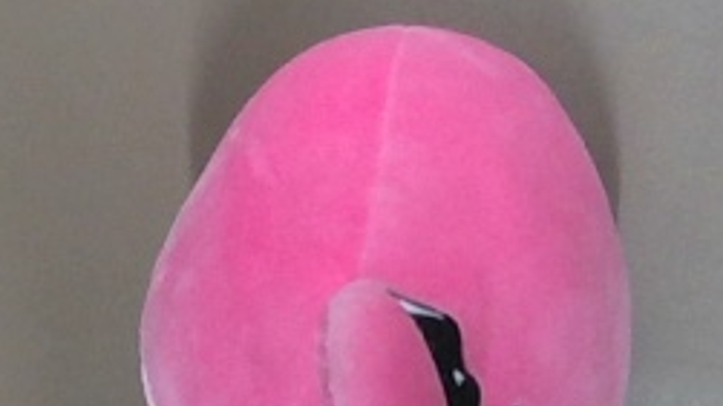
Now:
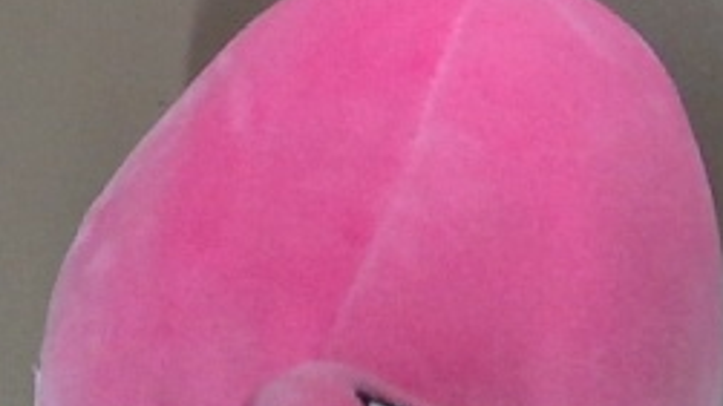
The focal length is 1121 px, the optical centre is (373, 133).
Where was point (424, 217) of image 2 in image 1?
[398, 199]
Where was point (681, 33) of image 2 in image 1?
[549, 52]
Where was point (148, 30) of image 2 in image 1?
[154, 133]
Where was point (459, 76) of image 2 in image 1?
[401, 106]
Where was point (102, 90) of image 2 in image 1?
[126, 188]
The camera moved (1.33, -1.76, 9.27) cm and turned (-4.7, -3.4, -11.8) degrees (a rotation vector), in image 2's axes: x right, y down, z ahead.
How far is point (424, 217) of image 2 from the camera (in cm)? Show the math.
Match in image 1: (398, 199)
Lens distortion: small
Corrected for the turn = (398, 199) rotated by (4.7, 3.4, 11.8) degrees = (460, 118)
Parallax in y = 118 − 217 = -99 px
Pixels from centre = 118 − 133 = -15 px
Depth = (focal length × move down − pixels from centre × move ahead) / parallax = (1121 × (-1.76) − (-15) × 9.27) / (-99) = (-1972.96 − (-139.05)) / (-99) = -1833.91 / (-99) = 18.5 cm
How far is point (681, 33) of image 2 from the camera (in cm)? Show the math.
Match in image 1: (549, 52)
Lens distortion: small
Corrected for the turn = (549, 52) rotated by (4.7, 3.4, 11.8) degrees = (642, 4)
Parallax in x = 642 − 681 = -39 px
Pixels from centre = 642 − 373 = 269 px
Depth = (focal length × move right − pixels from centre × move ahead) / parallax = (1121 × 1.33 − 269 × 9.27) / (-39) = (1490.93 − 2493.63) / (-39) = -1002.7 / (-39) = 25.7 cm
